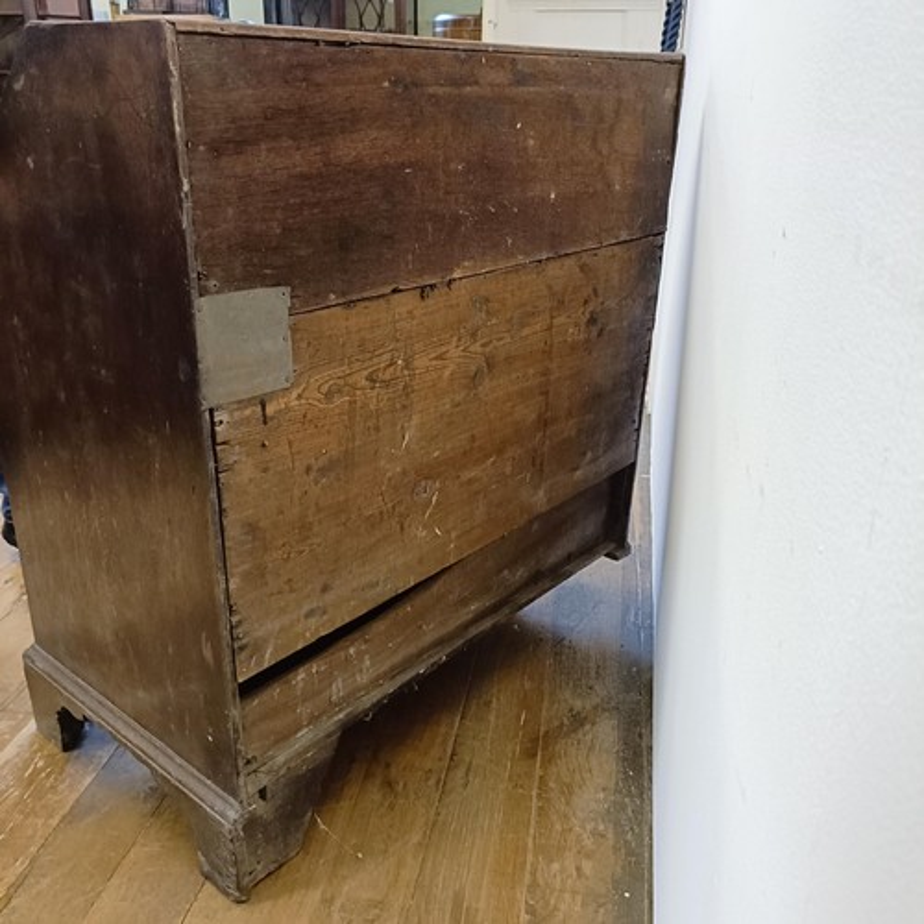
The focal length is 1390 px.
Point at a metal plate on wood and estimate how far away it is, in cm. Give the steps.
Position in the image: (243, 344)
Edge pixels: (226, 403), (259, 289)
Apparent span = sqrt((259 - 226)^2 + (403 - 289)^2) = 119 px
Physical span ≈ 14.0 cm
Distance from the camera = focal length * physical span / apparent span = 1390 * 14.0 / 119 = 163.5 cm
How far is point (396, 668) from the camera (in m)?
2.092
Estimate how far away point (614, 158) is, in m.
2.135
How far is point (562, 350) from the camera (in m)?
2.190
